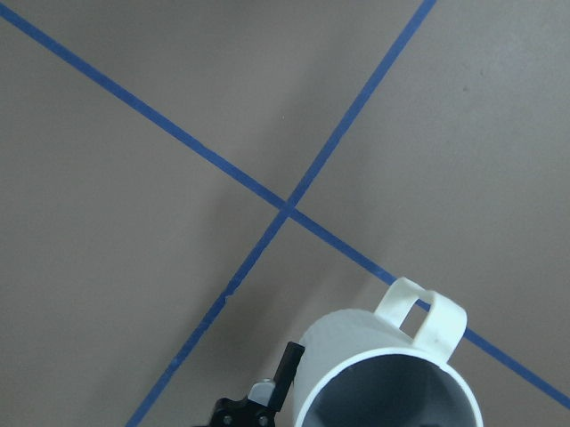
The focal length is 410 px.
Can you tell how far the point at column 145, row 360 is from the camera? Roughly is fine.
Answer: The depth is 40 cm.
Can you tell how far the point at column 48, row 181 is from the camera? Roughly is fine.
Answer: The depth is 38 cm.
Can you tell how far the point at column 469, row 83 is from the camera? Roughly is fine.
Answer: The depth is 38 cm.
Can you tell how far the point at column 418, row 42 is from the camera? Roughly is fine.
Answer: The depth is 38 cm.
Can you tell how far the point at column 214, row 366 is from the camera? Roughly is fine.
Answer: The depth is 40 cm.
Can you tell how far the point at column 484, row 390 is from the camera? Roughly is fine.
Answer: The depth is 41 cm.
